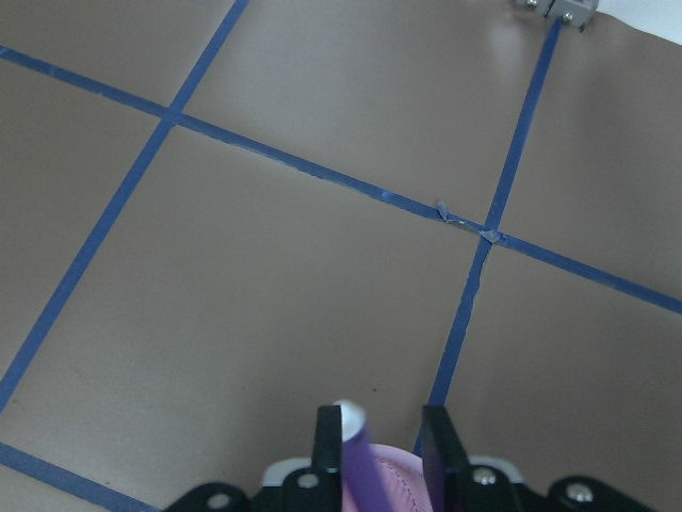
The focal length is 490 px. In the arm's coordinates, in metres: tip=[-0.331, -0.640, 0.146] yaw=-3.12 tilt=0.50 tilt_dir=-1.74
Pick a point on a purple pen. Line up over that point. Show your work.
Purple pen: at (358, 459)
Where the gripper would land: (359, 440)
Gap right in the picture ≈ 0.000 m
Gap up in the picture ≈ -0.007 m
Picture right, in the arm's axes = (cos(yaw), sin(yaw)) = (cos(-3.12), sin(-3.12)) = (-1.000, -0.022)
Picture up, in the arm's axes = (-sin(yaw), cos(yaw)) = (0.022, -1.000)
Move = gap right × picture right + gap up × picture up = 0.000 × (-1.000, -0.022) + (-0.007) × (0.022, -1.000) = (0.000, 0.007) m
Goal = tip + move = (-0.331, -0.640) + (0.000, 0.007) = (-0.331, -0.633) m
Distance to move = √(0.000² + 0.007²) = 0.007 m
Lined up before the move (within 0.02 m)? 0.007 < 0.02, so yes
